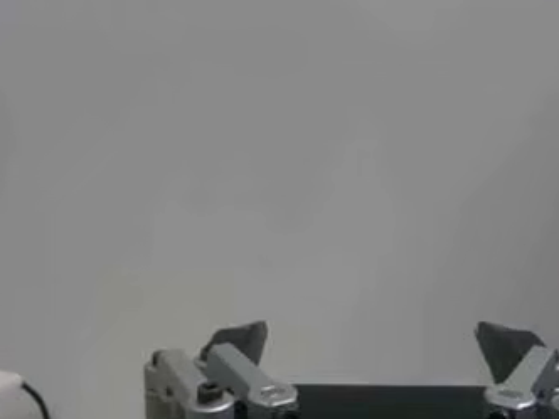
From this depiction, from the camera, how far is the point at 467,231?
60.8 centimetres

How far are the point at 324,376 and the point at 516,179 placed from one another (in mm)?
318

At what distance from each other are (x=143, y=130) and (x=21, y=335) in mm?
298

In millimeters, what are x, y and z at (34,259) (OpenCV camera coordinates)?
(-297, 62, 718)

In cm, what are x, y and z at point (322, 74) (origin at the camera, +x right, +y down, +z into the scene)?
(5.1, -15.6, 63.6)

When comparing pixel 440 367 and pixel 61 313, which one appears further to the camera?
pixel 61 313

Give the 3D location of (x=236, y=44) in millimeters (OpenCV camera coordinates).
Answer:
(-48, -194, 657)

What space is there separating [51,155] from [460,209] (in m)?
0.50

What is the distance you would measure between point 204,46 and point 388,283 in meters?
0.35

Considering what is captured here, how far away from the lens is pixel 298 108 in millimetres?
644

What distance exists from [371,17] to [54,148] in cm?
41.3

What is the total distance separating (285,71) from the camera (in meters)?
0.65

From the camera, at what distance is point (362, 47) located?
0.62m

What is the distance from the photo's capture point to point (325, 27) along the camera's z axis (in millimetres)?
633

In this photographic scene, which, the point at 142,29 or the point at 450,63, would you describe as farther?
the point at 142,29

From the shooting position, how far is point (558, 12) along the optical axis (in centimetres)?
57.7

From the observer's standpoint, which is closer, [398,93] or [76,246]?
[398,93]

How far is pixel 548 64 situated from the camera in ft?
1.91

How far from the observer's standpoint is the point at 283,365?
0.66 metres

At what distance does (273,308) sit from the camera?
2.161 feet

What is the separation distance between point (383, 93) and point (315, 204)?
15.0 centimetres
